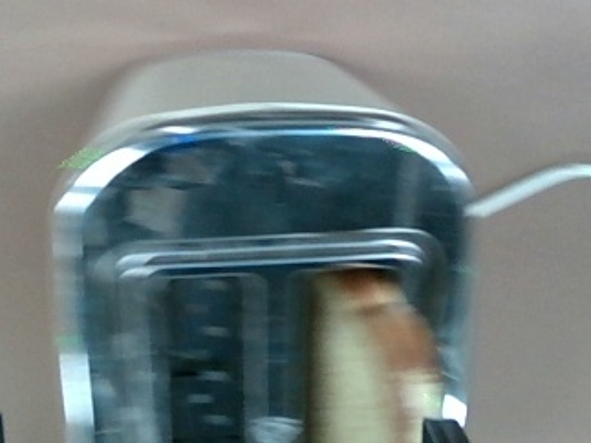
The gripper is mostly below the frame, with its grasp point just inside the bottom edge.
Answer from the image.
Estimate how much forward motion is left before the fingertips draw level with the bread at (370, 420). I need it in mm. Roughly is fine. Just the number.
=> 83
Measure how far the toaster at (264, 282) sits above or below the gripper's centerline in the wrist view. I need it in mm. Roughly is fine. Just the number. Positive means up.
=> 10
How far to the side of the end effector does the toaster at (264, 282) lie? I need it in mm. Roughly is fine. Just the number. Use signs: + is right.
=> 11
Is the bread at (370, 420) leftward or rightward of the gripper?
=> right
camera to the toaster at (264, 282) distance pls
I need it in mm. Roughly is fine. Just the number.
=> 256
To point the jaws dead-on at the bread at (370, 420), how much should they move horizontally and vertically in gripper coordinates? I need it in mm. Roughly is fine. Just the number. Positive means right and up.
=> 49, -37
